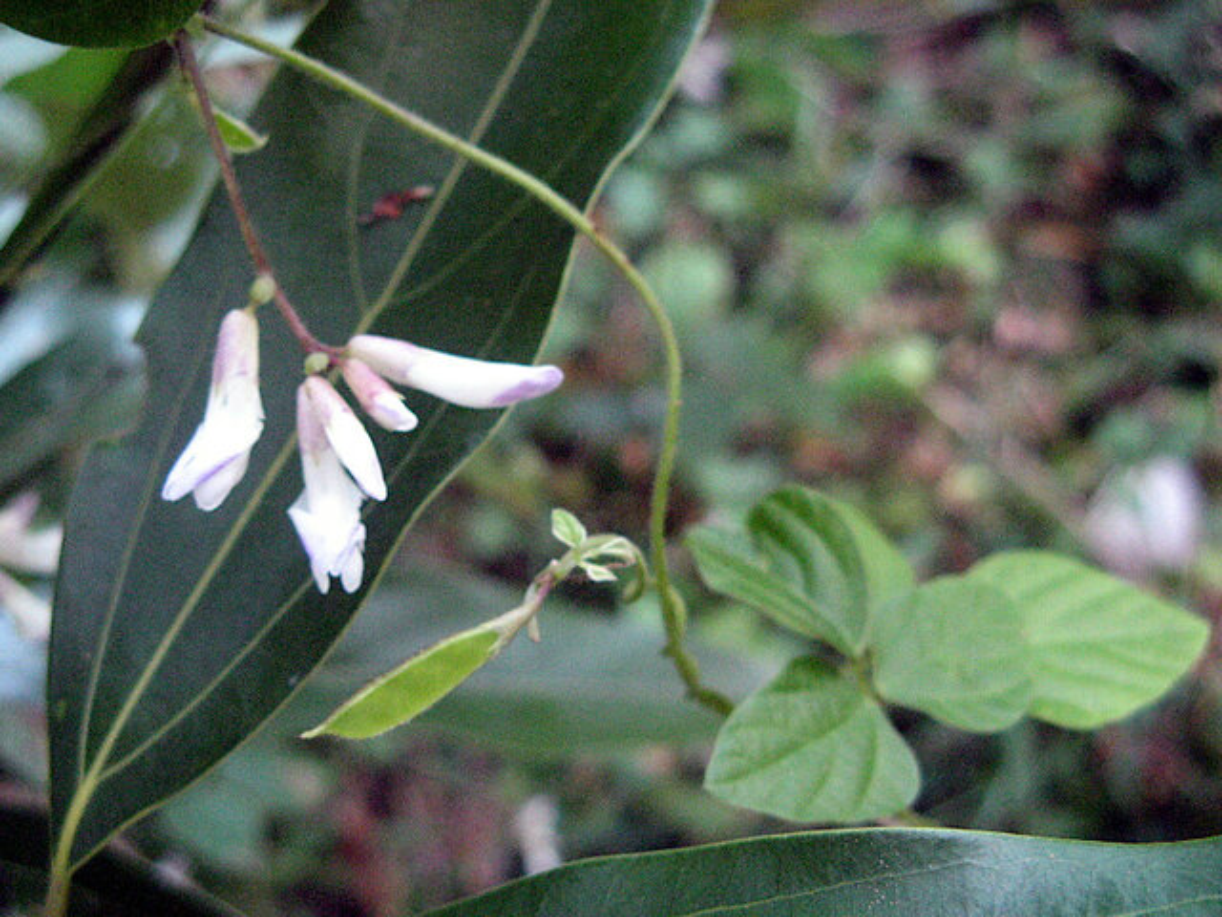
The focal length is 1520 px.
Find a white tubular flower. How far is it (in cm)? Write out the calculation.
Pixel: (453, 373)
Endpoints: (348, 352), (554, 388)
Apparent size = sqrt((554 - 348)^2 + (388 - 352)^2) = 209 px
True size ≈ 1.7 cm
Distance = focal length * true size / apparent size = 1520 * 1.7 / 209 = 12.4 cm
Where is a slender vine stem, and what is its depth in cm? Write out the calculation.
Pixel: (615, 256)
Endpoints: (203, 16), (730, 709)
Apparent size = sqrt((730 - 203)^2 + (709 - 16)^2) = 871 px
True size ≈ 7.4 cm
Distance = focal length * true size / apparent size = 1520 * 7.4 / 871 = 12.9 cm
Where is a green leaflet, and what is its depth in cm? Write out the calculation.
Pixel: (1093, 637)
Endpoints: (978, 564), (1169, 686)
Apparent size = sqrt((1169 - 978)^2 + (686 - 564)^2) = 227 px
True size ≈ 2.0 cm
Distance = focal length * true size / apparent size = 1520 * 2.0 / 227 = 13.4 cm
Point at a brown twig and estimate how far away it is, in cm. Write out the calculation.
Pixel: (241, 201)
Endpoints: (176, 37), (306, 350)
Apparent size = sqrt((306 - 176)^2 + (350 - 37)^2) = 339 px
True size ≈ 2.8 cm
Distance = focal length * true size / apparent size = 1520 * 2.8 / 339 = 12.6 cm
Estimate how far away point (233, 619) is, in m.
0.14
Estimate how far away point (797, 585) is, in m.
0.14
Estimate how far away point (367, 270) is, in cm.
13.9
